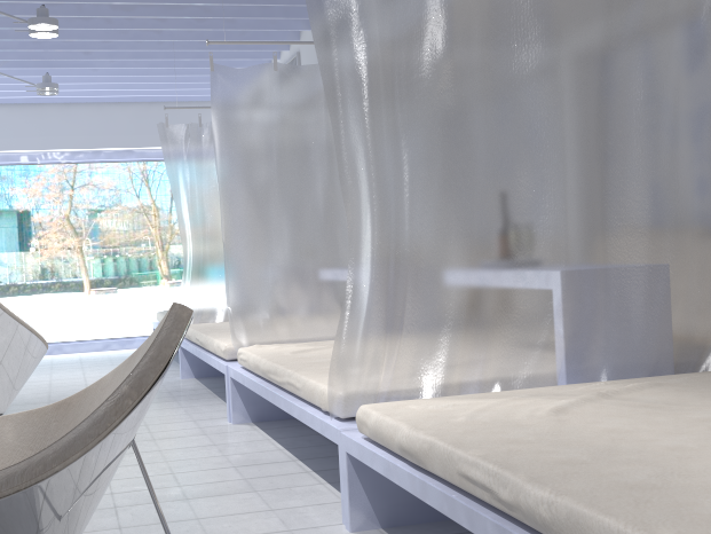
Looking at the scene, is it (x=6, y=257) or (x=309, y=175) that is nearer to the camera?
(x=309, y=175)

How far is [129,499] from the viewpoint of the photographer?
12.0 ft

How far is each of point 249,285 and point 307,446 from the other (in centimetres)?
111

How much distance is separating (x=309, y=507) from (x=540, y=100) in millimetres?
1547

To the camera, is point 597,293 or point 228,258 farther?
point 228,258

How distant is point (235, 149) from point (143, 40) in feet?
8.11

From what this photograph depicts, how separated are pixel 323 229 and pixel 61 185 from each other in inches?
274

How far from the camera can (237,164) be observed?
17.2ft

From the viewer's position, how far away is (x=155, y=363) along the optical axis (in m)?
2.04

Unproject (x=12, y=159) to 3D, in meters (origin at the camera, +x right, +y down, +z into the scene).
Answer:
(-3.35, -1.04, 9.83)

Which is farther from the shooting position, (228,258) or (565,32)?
(228,258)

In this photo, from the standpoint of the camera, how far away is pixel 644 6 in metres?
3.43

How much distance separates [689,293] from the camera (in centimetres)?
347

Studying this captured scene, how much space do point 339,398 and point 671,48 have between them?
1617 mm

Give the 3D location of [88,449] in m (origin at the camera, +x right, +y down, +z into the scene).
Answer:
(-0.49, 0.33, 1.84)

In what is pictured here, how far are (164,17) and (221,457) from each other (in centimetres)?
344

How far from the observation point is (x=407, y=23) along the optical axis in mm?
3199

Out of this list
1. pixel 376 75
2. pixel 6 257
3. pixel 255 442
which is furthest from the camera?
pixel 6 257

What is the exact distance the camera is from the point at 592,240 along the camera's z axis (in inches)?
134

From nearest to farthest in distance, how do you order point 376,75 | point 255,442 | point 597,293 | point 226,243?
1. point 376,75
2. point 597,293
3. point 255,442
4. point 226,243

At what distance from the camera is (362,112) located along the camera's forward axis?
312cm

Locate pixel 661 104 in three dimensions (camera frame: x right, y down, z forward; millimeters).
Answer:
(1022, -542, 3421)

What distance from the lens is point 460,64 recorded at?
3.20 meters
